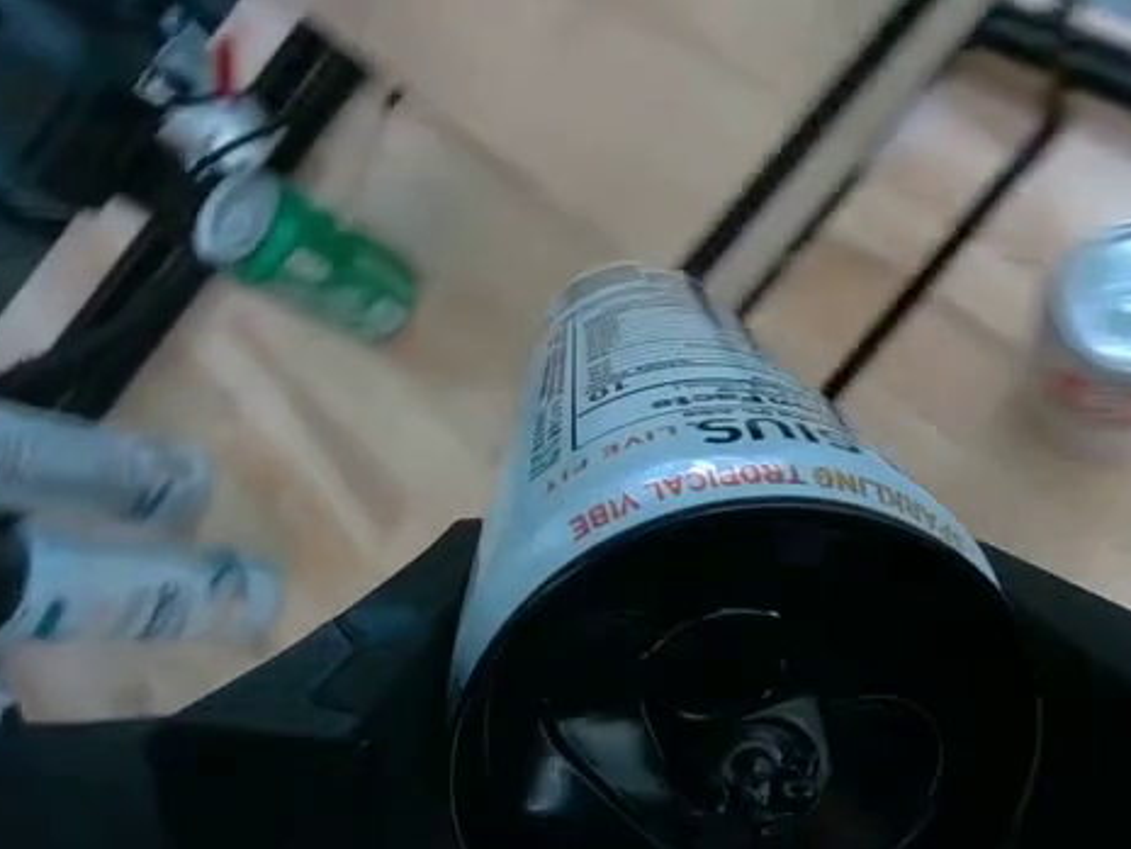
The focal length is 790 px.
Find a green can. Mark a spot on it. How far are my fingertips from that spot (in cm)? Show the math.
Where the fingertips would meet: at (735, 562), depth ≈ 10.9 cm
Green can: at (266, 237), depth ≈ 41.4 cm
Forward = object depth − fingertip depth = 41.4 − 10.9 = 30.5 cm
Right of the fingertips ≈ -21.7 cm
Down from the fingertips ≈ -11.9 cm
Total distance = √(forward² + right² + down²) = √(30.5² + (-21.7)² + (-11.9)²) = 39.3 cm
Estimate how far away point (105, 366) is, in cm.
59.3
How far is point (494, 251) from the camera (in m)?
0.509
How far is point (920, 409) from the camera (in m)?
0.389
